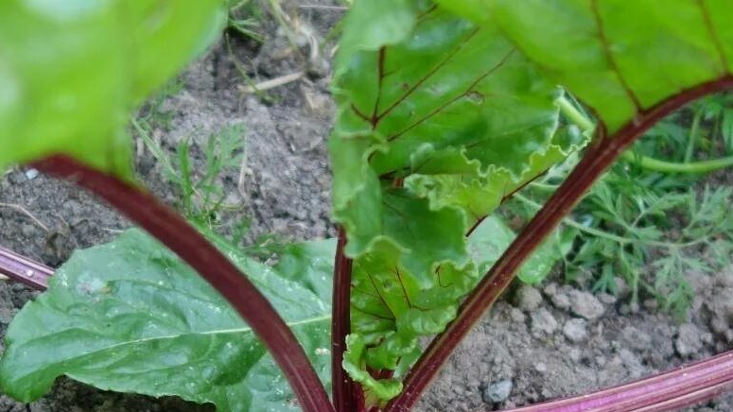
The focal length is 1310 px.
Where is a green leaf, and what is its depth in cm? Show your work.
Location: (166, 332)
Endpoints: (13, 323), (328, 343)
Size in pixels = sqrt((328 - 13)^2 + (343 - 323)^2) = 316 px
Physical size ≈ 13.2 cm
Distance = focal length * physical size / size in pixels = 1310 * 13.2 / 316 = 54.7 cm
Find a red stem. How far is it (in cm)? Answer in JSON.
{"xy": [228, 288], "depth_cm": 42.1}
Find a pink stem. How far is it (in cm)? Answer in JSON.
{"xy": [1, 260], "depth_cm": 56.9}
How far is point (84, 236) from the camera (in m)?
0.633
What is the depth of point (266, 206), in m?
0.667
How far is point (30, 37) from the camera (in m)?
0.312
